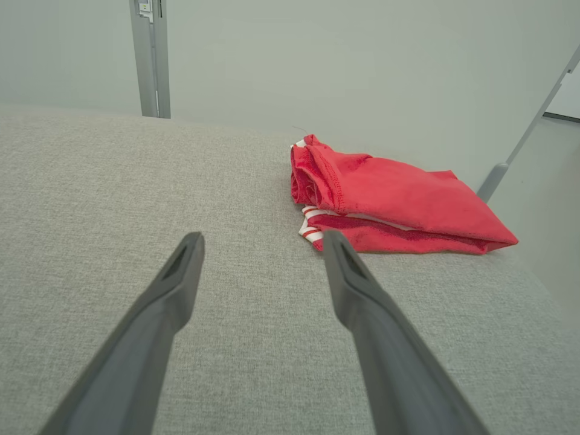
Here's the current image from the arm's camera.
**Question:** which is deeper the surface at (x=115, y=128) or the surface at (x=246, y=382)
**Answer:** My answer is the surface at (x=115, y=128).

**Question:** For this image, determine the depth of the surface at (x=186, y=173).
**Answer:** Around 30.2 centimeters.

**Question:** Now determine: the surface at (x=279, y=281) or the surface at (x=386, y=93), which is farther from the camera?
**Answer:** The surface at (x=386, y=93) is further.

